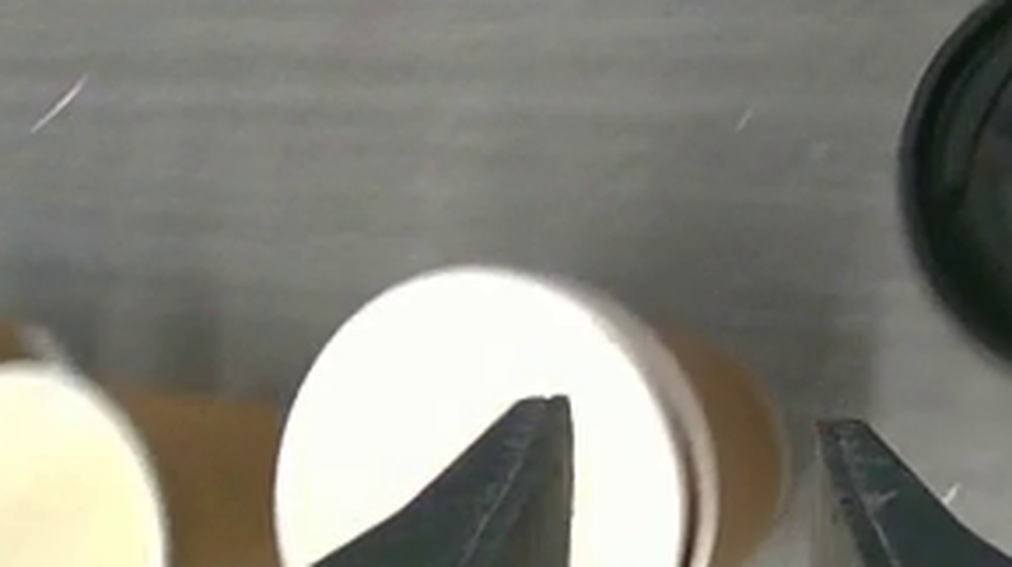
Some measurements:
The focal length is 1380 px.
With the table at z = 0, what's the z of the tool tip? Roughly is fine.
193mm
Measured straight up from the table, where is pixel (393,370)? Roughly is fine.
104mm
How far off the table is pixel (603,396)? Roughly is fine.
103mm
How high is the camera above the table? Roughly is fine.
332mm
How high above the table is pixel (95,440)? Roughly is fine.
91mm
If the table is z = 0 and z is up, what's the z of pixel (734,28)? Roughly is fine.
0mm
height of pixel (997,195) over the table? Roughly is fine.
74mm
